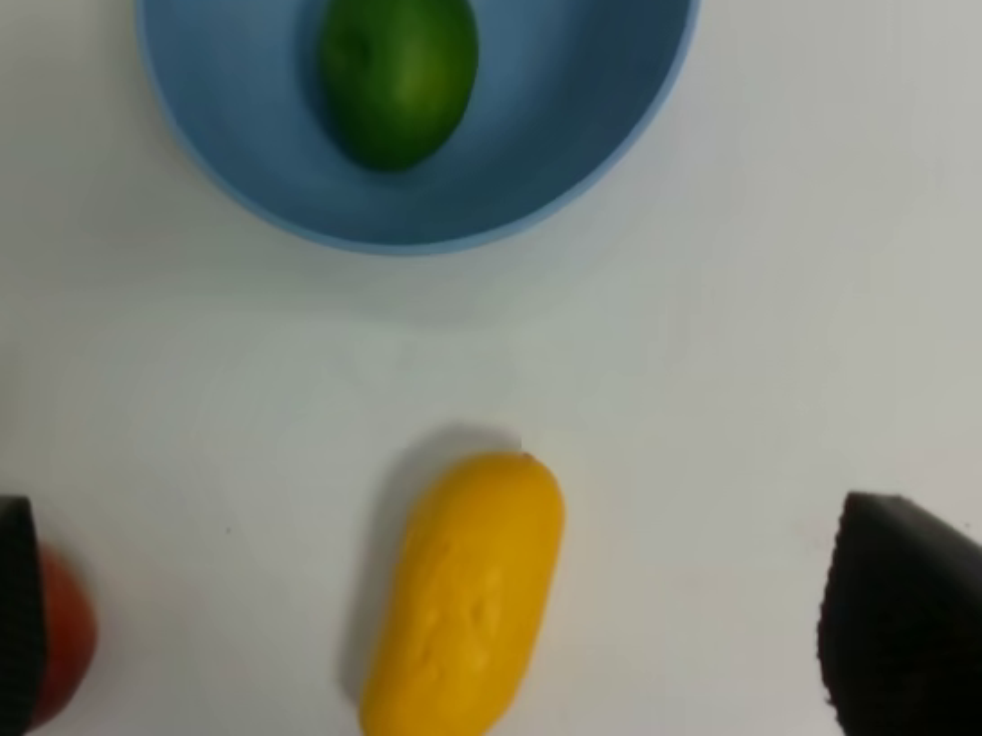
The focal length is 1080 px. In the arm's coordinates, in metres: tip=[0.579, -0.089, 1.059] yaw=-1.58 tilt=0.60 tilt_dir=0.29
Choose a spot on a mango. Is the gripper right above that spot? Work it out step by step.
Mango: pixel (466, 592)
Going straight down, the gripper lands at: (568, 533)
Gap right in the image: about -0.034 m
Gap up in the image: about -0.019 m
Image right, in the arm's axes = (cos(yaw), sin(yaw)) = (cos(-1.58), sin(-1.58)) = (-0.009, -1.000)
Image up, in the arm's axes = (-sin(yaw), cos(yaw)) = (1.000, -0.009)
Move = gap right * image right + gap up * image up = -0.034 * (-0.009, -1.000) + (-0.019) * (1.000, -0.009) = (-0.019, 0.034) m
Goal = tip + move = (0.579, -0.089) + (-0.019, 0.034) = (0.560, -0.055) m
Distance to move = sqrt((-0.019)^2 + 0.034^2) = 0.039 m
Lined up (within 0.02 m)? 0.039 >= 0.02, so no
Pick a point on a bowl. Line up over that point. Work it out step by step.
Bowl: pixel (623, 107)
Going straight down, the gripper lands at: (568, 533)
Gap right in the image: about 0.025 m
Gap up in the image: about 0.139 m
Image right, in the arm's axes = (cos(yaw), sin(yaw)) = (cos(-1.58), sin(-1.58)) = (-0.009, -1.000)
Image up, in the arm's axes = (-sin(yaw), cos(yaw)) = (1.000, -0.009)
Move = gap right * image right + gap up * image up = 0.025 * (-0.009, -1.000) + 0.139 * (1.000, -0.009) = (0.139, -0.026) m
Goal = tip + move = (0.579, -0.089) + (0.139, -0.026) = (0.718, -0.115) m
Distance to move = sqrt(0.139^2 + (-0.026)^2) = 0.141 m
Lined up before the move (within 0.02 m)? 0.141 >= 0.02, so no
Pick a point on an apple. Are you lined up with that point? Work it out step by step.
Apple: pixel (65, 637)
Going straight down, the gripper lands at: (568, 533)
Gap right in the image: about -0.182 m
Gap up in the image: about -0.036 m
Image right, in the arm's axes = (cos(yaw), sin(yaw)) = (cos(-1.58), sin(-1.58)) = (-0.009, -1.000)
Image up, in the arm's axes = (-sin(yaw), cos(yaw)) = (1.000, -0.009)
Move = gap right * image right + gap up * image up = -0.182 * (-0.009, -1.000) + (-0.036) * (1.000, -0.009) = (-0.034, 0.182) m
Goal = tip + move = (0.579, -0.089) + (-0.034, 0.182) = (0.545, 0.093) m
Distance to move = sqrt((-0.034)^2 + 0.182^2) = 0.185 m
Lined up (within 0.02 m)? 0.185 >= 0.02, so no
